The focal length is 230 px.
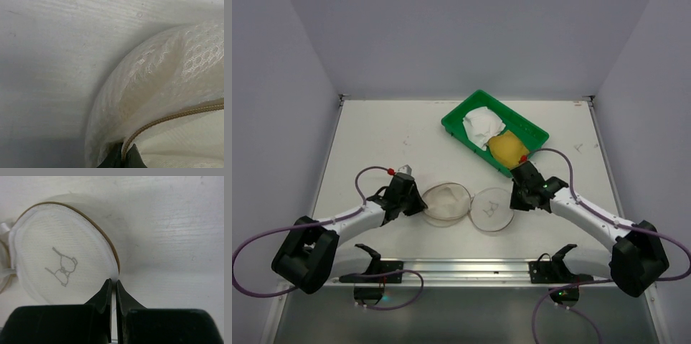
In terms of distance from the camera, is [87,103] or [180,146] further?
[180,146]

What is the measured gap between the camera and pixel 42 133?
0.130 m

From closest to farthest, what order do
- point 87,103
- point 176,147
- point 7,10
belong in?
point 7,10, point 87,103, point 176,147

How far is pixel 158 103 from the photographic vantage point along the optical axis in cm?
13.9

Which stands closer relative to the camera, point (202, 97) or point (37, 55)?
point (37, 55)

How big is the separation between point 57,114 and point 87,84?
0.023 meters

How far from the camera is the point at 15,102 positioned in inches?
4.81

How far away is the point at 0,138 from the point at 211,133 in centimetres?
14.0

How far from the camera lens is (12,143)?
126 mm

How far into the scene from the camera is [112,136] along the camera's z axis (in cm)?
13.4

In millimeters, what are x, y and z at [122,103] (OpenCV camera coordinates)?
(6, 11, 134)

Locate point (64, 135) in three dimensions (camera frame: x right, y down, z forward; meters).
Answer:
(-0.027, 0.030, 0.135)

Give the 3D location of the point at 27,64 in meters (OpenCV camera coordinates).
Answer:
(-0.041, -0.009, 0.120)

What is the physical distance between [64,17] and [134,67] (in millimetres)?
44

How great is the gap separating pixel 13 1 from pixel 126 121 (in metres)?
0.081

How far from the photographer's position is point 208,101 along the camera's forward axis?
5.56 inches

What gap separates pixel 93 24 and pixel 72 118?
52 millimetres

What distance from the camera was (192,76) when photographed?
140 mm

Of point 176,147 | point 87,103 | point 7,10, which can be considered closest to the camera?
point 7,10

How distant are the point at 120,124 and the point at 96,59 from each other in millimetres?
40

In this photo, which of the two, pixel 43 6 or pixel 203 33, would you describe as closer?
pixel 43 6

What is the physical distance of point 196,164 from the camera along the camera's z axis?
0.158m

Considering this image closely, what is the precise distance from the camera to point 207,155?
0.171 m
